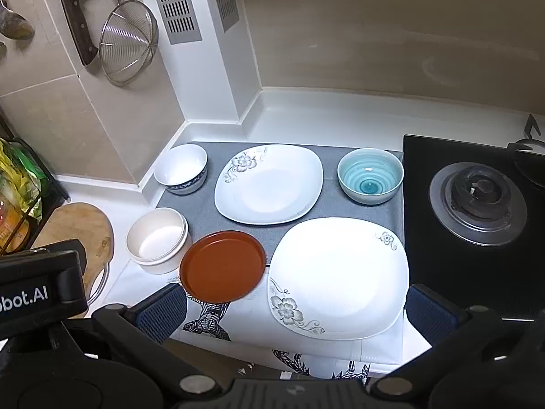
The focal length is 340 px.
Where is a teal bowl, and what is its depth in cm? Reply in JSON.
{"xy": [369, 173], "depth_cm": 65.6}
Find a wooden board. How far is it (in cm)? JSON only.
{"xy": [85, 222], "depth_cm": 66.6}
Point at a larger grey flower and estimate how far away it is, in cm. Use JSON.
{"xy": [286, 306], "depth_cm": 50.4}
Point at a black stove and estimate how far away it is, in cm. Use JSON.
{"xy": [492, 239], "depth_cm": 53.7}
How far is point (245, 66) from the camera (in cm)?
74.3
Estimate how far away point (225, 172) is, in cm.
68.4
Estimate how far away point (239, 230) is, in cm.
60.3
